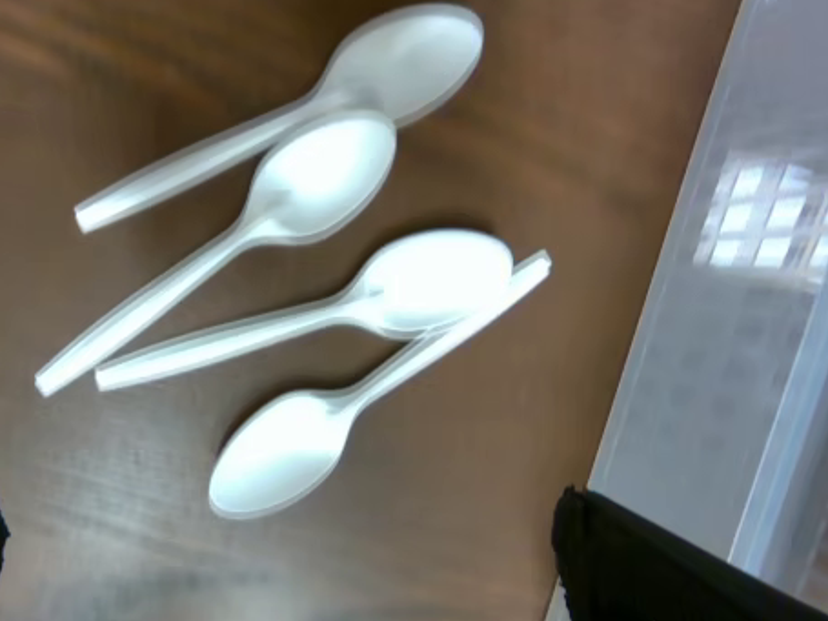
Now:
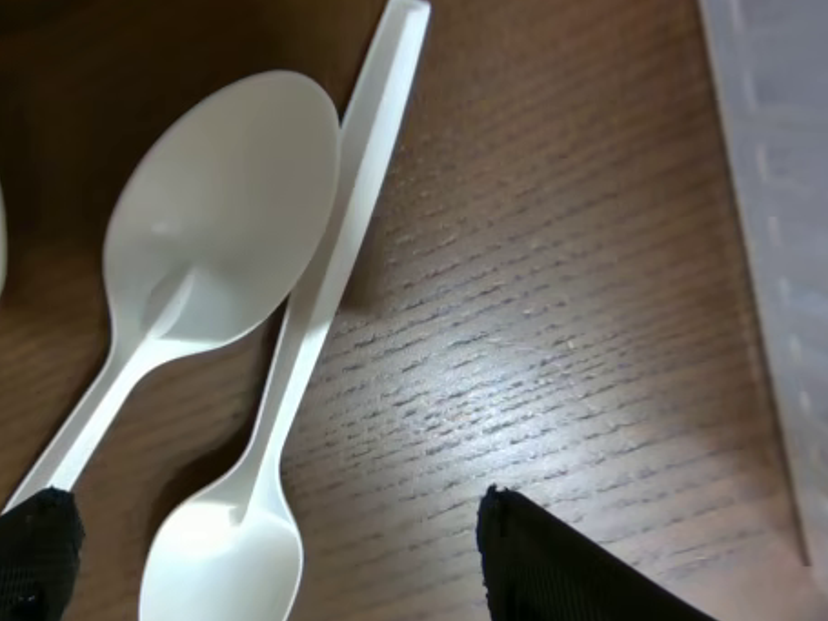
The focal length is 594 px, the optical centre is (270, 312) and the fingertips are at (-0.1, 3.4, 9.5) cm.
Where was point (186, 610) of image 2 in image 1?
[263, 453]
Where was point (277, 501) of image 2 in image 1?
[352, 421]
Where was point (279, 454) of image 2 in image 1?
[364, 401]
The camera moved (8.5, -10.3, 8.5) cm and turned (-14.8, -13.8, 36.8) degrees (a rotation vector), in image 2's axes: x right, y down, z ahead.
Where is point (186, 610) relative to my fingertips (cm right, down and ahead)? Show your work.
In image 1: (263, 453)
Lens distortion: small
Corrected for the turn = (263, 453) rotated by (14.8, 13.8, -36.8) degrees = (438, 239)
Parallax in y = 239 - 610 = -371 px
Pixels from centre = 239 - 312 = -73 px
Depth = (focal length * move down - pixels from centre * move ahead) / parallax = (594 * (-10.3) - (-73) * 8.5) / (-371) = (-6118.2 - (-620.5)) / (-371) = -5497.7 / (-371) = 14.8 cm
Right of the camera = (x - centre x) * depth / focal length = (186 - 270) * 14.8 / 594 = -2.1 cm
Down from the camera = (y - centre y) * depth / focal length = (610 - 312) * 14.8 / 594 = 7.4 cm
Offset = (right, down, depth) - fingertips = (-2.1, 7.4, 14.8) - (-0.1, 3.4, 9.5) = (-2.0, 4.0, 5.3) cm
Would the fingertips close on that exact spot? no
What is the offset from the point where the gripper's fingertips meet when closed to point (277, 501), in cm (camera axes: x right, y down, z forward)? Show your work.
In image 1: (352, 421)
Lens distortion: small
Corrected for the turn = (352, 421) rotated by (14.8, 13.8, -36.8) degrees = (501, 155)
Parallax in y = 155 - 501 = -346 px
Pixels from centre = 155 - 312 = -157 px
Depth = (focal length * move down - pixels from centre * move ahead) / parallax = (594 * (-10.3) - (-157) * 8.5) / (-346) = (-6118.2 - (-1334.5)) / (-346) = -4783.7 / (-346) = 13.8 cm
Right of the camera = (x - centre x) * depth / focal length = (277 - 270) * 13.8 / 594 = 0.2 cm
Down from the camera = (y - centre y) * depth / focal length = (501 - 312) * 13.8 / 594 = 4.4 cm
Offset = (right, down, depth) - fingertips = (0.2, 4.4, 13.8) - (-0.1, 3.4, 9.5) = (0.3, 1.0, 4.3) cm
Would the fingertips close on that exact spot? no
